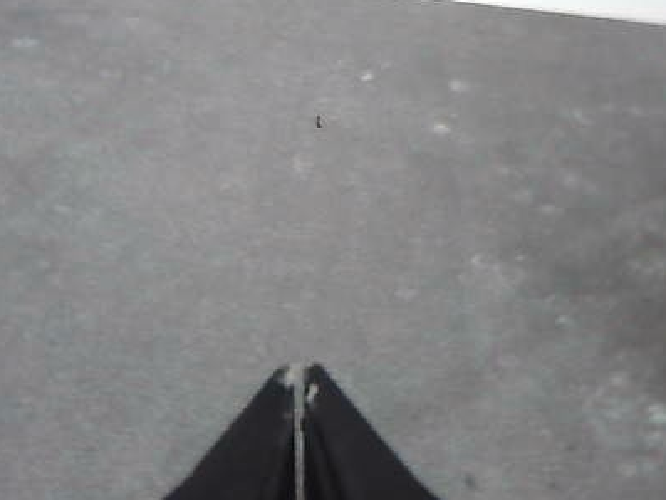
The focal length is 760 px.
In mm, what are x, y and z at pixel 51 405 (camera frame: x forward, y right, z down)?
(268, -99, 55)

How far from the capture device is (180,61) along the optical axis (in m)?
0.523

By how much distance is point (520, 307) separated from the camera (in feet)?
1.121

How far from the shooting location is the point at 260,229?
0.368m

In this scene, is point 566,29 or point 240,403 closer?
point 240,403

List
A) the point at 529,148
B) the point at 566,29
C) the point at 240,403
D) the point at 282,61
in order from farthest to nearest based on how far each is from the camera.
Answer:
the point at 566,29 > the point at 282,61 > the point at 529,148 > the point at 240,403

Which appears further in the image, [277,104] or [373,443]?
[277,104]

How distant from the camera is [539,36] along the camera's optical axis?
641 mm

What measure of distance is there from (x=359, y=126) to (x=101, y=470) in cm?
28.1

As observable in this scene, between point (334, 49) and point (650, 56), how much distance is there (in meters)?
0.261

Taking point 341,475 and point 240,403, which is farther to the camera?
point 240,403

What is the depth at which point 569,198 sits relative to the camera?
1.392ft

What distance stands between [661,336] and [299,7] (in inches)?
16.86

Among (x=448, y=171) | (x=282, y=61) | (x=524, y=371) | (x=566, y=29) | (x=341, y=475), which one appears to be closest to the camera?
(x=341, y=475)

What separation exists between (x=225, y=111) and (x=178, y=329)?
0.654 ft

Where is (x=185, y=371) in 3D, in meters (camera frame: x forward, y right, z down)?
(0.288, -0.056, 0.046)

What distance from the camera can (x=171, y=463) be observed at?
254mm

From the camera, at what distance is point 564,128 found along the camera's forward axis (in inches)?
19.58

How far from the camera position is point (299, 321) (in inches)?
12.52

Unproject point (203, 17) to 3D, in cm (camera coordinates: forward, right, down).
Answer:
(59.8, -10.3, -18.6)

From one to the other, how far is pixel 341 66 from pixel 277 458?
47.9cm

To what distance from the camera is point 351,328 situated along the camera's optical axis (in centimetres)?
31.8

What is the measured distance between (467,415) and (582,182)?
0.205 meters
